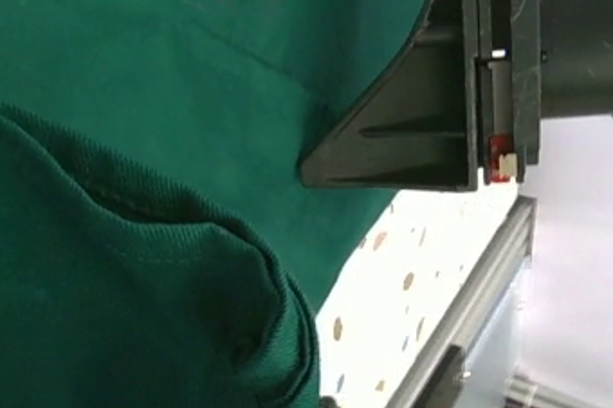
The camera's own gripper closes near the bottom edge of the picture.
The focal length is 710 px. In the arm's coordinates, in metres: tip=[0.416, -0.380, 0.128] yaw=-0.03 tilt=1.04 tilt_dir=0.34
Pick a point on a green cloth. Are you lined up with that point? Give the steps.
Green cloth: pixel (51, 67)
Where the gripper would land if lowered vertically: (56, 295)
Error right in the picture ≈ 0.027 m
Error up in the picture ≈ 0.051 m
Picture right, in the arm's axes = (cos(yaw), sin(yaw)) = (cos(-0.03), sin(-0.03)) = (1.000, -0.030)
Picture up, in the arm's axes = (-sin(yaw), cos(yaw)) = (0.030, 1.000)
Move = error right × picture right + error up × picture up = 0.027 × (1.000, -0.030) + 0.051 × (0.030, 1.000) = (0.029, 0.050) m
Target = tip + move = (0.416, -0.380) + (0.029, 0.050) = (0.445, -0.330) m
Length of the move = √(0.029² + 0.050²) = 0.058 m
Lined up (within 0.02 m)? 0.058 ≥ 0.02, so no
